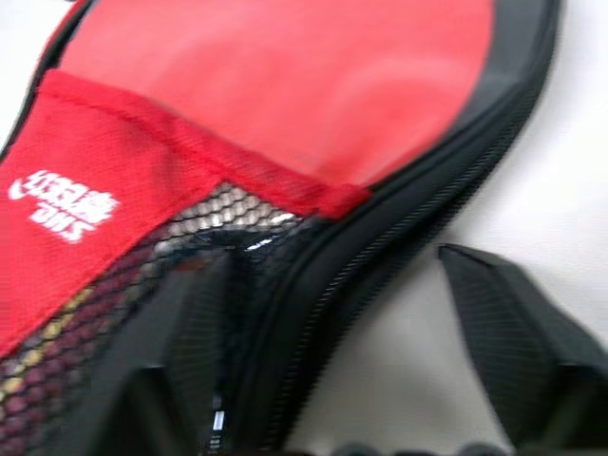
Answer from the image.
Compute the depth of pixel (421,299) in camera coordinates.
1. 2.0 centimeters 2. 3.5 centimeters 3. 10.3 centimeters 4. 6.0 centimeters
3. 10.3 centimeters
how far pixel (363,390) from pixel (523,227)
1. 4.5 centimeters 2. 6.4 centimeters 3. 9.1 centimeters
2. 6.4 centimeters
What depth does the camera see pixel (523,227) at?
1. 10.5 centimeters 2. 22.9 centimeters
1. 10.5 centimeters
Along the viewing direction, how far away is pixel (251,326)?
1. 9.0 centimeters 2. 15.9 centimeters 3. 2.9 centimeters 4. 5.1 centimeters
1. 9.0 centimeters
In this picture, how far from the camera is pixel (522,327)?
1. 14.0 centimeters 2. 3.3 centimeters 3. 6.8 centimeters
3. 6.8 centimeters
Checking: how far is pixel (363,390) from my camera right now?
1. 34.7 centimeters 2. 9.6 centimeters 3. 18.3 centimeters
2. 9.6 centimeters
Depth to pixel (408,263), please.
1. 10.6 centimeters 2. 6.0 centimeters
1. 10.6 centimeters
